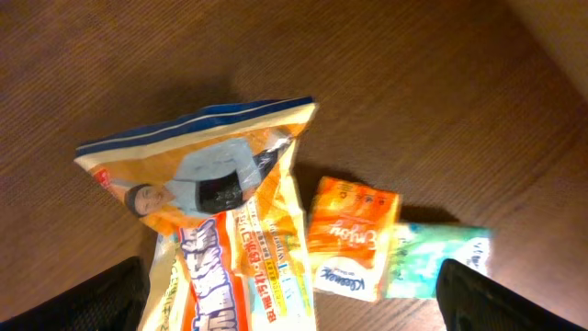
Input: Can you tell how far pixel (572, 172) is from the camera?
1: 24.4 cm 2: 7.7 cm 3: 13.7 cm 4: 4.3 cm
Output: 1
Input: Can you tell how far pixel (458, 20) is from the camera?
1: 24.3 cm 2: 15.2 cm 3: 38.8 cm
Output: 1
Input: Can you tell how far pixel (505, 188) is from the camera?
1: 42.5 cm 2: 23.8 cm 3: 75.7 cm 4: 134.9 cm
Output: 2
Input: Can you tell how far pixel (221, 152) is from the camera?
1: 14.2 cm 2: 7.1 cm
Output: 1
Input: Can you tell how far pixel (91, 79) is from the camera?
1: 21.7 cm 2: 31.8 cm
Output: 1
Input: Can you tell how far pixel (72, 229) is from the camera?
1: 11.2 cm 2: 21.0 cm 3: 5.9 cm 4: 3.1 cm
Output: 2
Input: What is the depth value of pixel (130, 60)?
1: 56.1 cm 2: 35.1 cm 3: 22.0 cm
Output: 3
Input: How long would a straight line from pixel (572, 172) to pixel (130, 60) be?
1: 18.6 cm 2: 9.5 cm 3: 36.3 cm
Output: 3
